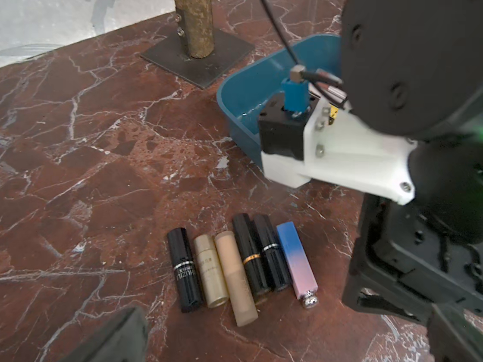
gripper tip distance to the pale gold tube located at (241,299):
191mm
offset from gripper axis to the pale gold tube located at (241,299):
left: 39mm; down: 143mm
